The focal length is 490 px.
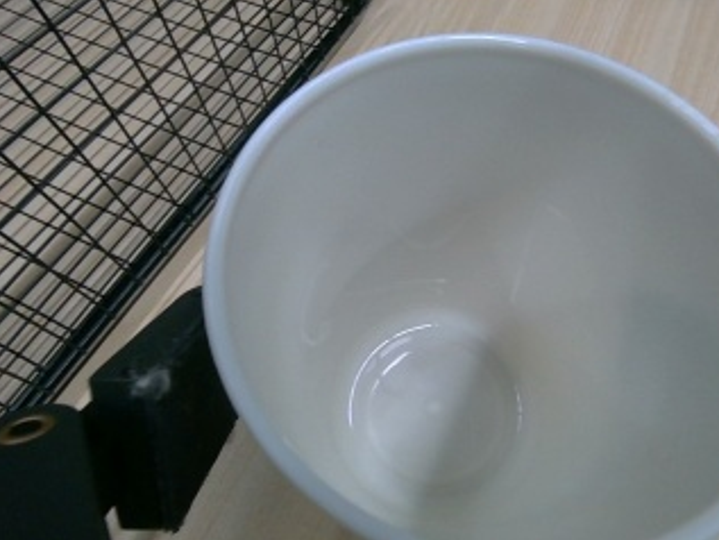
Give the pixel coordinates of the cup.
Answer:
(509, 296)

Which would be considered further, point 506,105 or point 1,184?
point 1,184

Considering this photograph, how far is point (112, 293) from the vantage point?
162 millimetres

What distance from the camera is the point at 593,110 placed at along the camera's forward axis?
6.7cm

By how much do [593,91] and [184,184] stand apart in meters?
0.157

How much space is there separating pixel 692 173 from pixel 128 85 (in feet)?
0.692

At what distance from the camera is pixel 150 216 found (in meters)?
0.183

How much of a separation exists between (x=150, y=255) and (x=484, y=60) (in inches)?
5.38

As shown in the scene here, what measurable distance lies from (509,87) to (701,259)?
36 mm

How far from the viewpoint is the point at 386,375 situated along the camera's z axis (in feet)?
0.418

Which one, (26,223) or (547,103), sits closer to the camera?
(547,103)

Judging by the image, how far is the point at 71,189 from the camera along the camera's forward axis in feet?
0.618

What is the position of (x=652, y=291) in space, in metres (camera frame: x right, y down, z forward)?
(0.044, 0.003, 0.070)

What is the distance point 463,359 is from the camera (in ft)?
0.414

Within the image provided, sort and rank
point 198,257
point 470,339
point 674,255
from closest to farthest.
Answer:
point 674,255
point 470,339
point 198,257

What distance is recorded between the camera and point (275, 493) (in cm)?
14.0

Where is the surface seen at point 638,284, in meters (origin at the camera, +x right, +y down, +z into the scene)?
(0.043, 0.002, 0.073)

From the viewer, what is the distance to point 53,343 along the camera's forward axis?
161 mm
